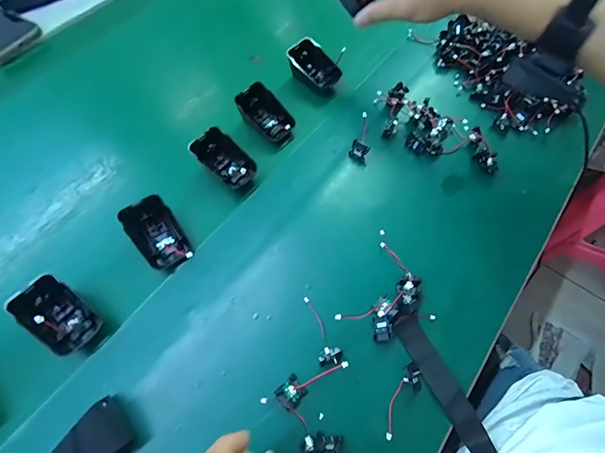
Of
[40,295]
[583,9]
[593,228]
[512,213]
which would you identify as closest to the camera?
[583,9]

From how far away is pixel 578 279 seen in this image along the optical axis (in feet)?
3.389

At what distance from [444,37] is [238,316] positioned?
0.458m

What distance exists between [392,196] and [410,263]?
0.085m

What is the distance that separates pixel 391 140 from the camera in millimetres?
426

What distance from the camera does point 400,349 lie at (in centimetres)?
32.9

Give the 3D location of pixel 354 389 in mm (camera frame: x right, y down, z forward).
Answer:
(49, 151, 318)

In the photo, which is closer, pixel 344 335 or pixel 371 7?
pixel 344 335

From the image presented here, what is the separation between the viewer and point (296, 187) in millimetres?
415

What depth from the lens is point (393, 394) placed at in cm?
31.3

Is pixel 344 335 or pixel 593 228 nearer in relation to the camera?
pixel 344 335

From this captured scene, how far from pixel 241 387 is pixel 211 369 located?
0.033m

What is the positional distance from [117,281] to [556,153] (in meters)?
0.521

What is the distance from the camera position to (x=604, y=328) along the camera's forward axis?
993mm

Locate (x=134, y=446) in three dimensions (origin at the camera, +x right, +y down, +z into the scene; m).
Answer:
(-0.138, 0.185, 0.310)

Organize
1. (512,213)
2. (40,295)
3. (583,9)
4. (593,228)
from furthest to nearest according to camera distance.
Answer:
(593,228) > (512,213) > (40,295) > (583,9)

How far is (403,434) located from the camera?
0.302 metres

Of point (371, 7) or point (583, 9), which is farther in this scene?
point (371, 7)

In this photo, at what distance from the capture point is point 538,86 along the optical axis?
12.95 inches

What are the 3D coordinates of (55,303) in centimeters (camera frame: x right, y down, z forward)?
(-22.4, 7.0, 34.9)

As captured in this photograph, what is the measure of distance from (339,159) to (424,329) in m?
0.216

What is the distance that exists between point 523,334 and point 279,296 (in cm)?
97.3

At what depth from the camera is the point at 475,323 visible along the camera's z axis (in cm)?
33.4
